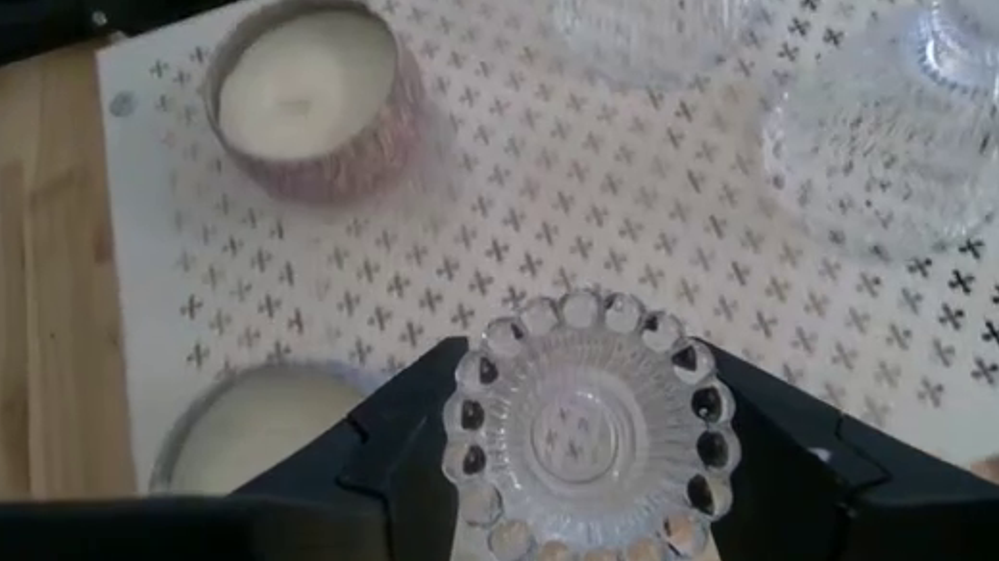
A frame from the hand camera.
the round candle cup at x=312, y=79 physical width - 2.3 inches
farther target (the patterned holder at x=333, y=177, the round silvery candle holder at x=594, y=452) - The patterned holder
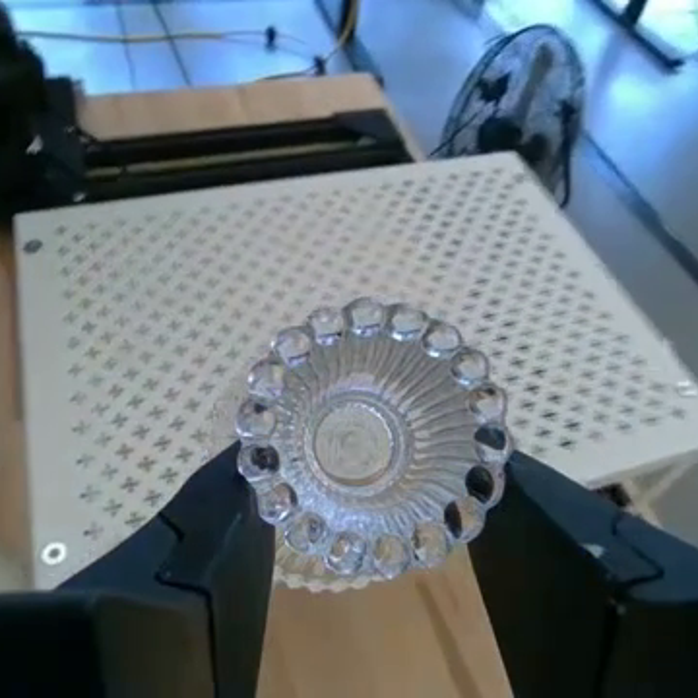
the round holder physical width - 1.5 inches
